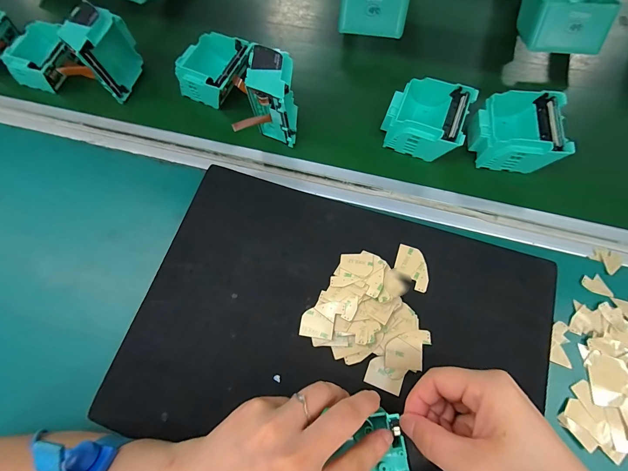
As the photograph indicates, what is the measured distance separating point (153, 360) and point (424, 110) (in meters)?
0.362

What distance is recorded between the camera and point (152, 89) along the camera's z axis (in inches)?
15.51

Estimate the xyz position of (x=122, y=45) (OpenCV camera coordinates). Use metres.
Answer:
(-0.232, -0.230, 0.371)

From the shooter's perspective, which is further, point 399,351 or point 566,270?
point 566,270

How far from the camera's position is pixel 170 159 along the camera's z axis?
34.1 cm

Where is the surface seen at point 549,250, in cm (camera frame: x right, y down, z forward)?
(22.5, 1.4, 29.1)

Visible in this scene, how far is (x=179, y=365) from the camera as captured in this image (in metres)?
0.263

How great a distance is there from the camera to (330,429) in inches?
6.76

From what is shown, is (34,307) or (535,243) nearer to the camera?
(535,243)

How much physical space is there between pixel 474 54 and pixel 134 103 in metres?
0.427

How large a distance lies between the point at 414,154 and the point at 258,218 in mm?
180

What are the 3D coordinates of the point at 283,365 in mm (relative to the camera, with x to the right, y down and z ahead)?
(-26, 109, 259)

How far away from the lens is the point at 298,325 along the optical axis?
268mm

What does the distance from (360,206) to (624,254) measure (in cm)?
24.6

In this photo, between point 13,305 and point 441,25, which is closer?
point 441,25

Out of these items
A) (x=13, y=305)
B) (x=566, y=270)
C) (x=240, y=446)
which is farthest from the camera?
(x=13, y=305)

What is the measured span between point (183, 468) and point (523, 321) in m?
0.273

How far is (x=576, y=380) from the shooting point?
254 mm

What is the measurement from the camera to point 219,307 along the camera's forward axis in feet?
0.904

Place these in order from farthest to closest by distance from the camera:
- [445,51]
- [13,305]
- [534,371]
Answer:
[13,305] → [445,51] → [534,371]

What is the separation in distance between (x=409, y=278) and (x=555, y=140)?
19.7 cm

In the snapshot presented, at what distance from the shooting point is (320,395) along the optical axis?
19.2 centimetres

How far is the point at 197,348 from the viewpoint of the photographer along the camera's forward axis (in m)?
0.264
